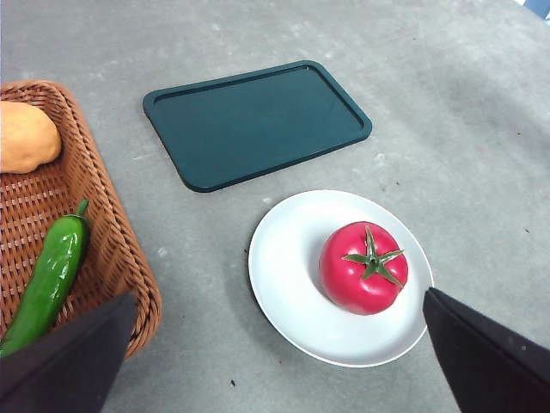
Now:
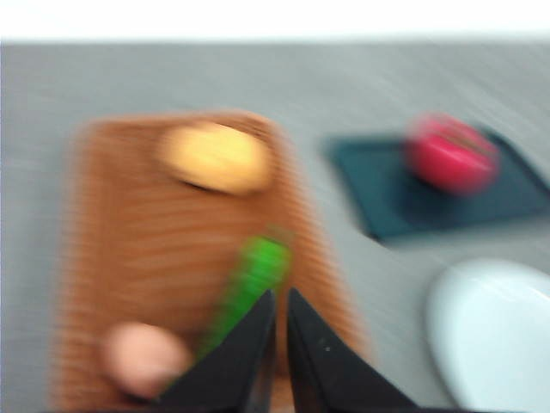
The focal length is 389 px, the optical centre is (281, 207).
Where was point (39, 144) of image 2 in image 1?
out of view
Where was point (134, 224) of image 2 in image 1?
out of view
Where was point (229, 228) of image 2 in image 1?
[27, 206]
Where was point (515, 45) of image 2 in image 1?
out of view
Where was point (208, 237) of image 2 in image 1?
[4, 221]
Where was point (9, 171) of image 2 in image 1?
out of view
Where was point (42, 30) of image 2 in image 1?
out of view
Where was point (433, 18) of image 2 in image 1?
out of view
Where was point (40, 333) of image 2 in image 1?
out of view
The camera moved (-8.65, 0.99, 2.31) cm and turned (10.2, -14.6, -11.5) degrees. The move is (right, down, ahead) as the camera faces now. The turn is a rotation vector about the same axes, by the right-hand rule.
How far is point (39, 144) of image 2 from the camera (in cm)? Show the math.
Match in image 1: out of view, so can't triangulate
Depth: about 45.5 cm
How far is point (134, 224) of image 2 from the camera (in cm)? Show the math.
Match in image 1: out of view, so can't triangulate
Depth: about 37.8 cm
